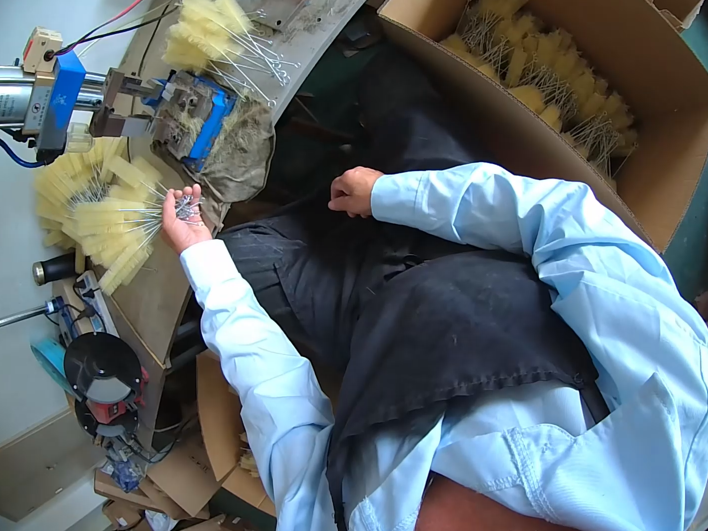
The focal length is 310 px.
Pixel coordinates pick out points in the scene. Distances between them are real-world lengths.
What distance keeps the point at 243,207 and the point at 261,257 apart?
405 millimetres

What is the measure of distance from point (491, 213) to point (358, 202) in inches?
7.62

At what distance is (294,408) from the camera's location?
32.2 centimetres

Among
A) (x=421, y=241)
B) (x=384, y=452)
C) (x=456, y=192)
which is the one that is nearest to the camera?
(x=384, y=452)

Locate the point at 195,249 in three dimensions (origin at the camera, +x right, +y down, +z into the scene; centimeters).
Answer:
(-25.0, -2.3, 43.9)

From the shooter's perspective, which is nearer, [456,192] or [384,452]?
[384,452]

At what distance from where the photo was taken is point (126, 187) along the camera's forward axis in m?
0.466

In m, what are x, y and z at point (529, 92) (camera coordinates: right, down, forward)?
(0.400, -0.389, 0.532)

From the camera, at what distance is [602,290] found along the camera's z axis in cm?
15.2

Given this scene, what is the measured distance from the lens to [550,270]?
257 millimetres

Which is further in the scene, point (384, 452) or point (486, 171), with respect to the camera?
point (486, 171)

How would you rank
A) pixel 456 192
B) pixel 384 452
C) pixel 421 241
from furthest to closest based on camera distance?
pixel 421 241
pixel 456 192
pixel 384 452

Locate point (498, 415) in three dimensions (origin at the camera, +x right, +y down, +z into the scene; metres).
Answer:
(0.085, 0.090, 0.152)

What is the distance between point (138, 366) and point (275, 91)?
0.749m

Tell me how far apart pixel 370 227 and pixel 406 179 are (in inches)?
4.79

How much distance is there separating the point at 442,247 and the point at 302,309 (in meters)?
0.262

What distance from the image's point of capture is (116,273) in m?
0.426

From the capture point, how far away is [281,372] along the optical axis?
15.31 inches

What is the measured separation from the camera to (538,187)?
31.9 cm

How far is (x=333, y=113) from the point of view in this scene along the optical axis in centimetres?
114.9

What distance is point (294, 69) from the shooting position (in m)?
0.388

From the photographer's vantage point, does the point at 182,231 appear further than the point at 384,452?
Yes

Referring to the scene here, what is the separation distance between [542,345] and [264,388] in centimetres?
31.4
